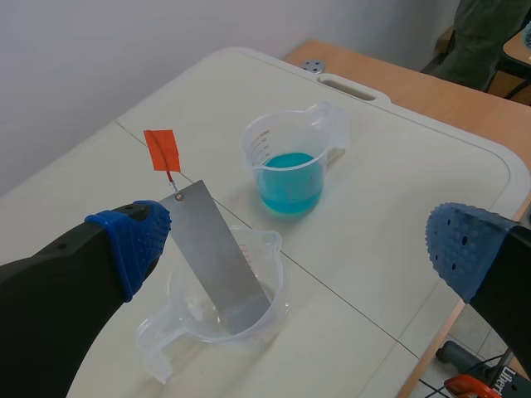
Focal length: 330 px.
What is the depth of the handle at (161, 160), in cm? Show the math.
Real size ~ 2.0 cm
Endpoints: (152, 163), (178, 156)
Apparent size = sqrt((178 - 152)**2 + (163 - 156)**2) = 27 px
Distance = focal length * real size / apparent size = 330 * 2.0 / 27 = 24.4 cm
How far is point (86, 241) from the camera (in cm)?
7.8
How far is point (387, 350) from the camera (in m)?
0.280
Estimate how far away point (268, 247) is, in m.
0.272
